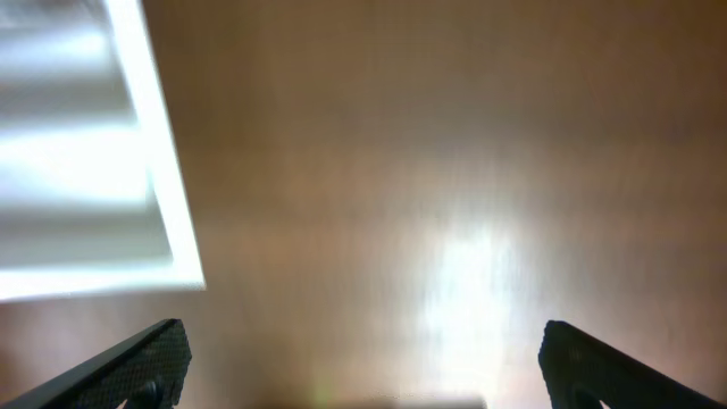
<question>From this vantage point, how far off is pixel column 40, row 220? (in cm) Tell me briefly.</question>
<answer>In this image, the depth of pixel column 40, row 220 is roughly 29.2 centimetres.</answer>
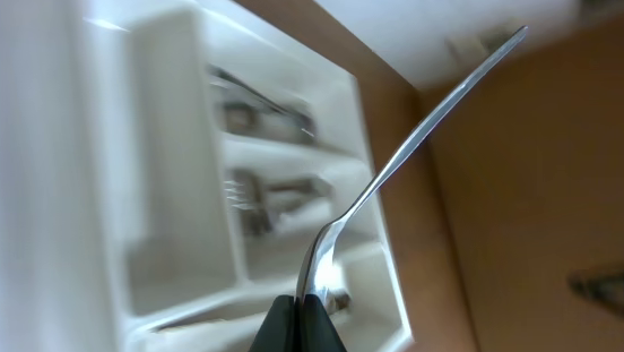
<question>From this vantage point, how far off is pixel column 451, row 82? (in cm) Tell me briefly.</question>
<answer>In this image, the depth of pixel column 451, row 82 is roughly 100.7 centimetres.</answer>
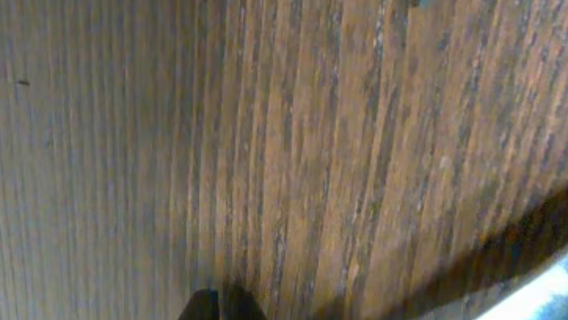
<question>From this vantage point, how far off is pixel column 369, row 228? (in cm) Tell me briefly.</question>
<answer>In this image, the depth of pixel column 369, row 228 is roughly 8.5 centimetres.</answer>
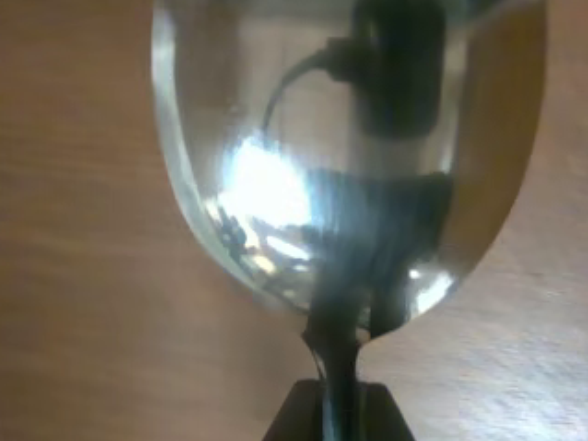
<question>From this vantage point, how far off is pixel column 105, row 327? (in cm) Tell me briefly.</question>
<answer>In this image, the depth of pixel column 105, row 327 is roughly 17.7 centimetres.</answer>
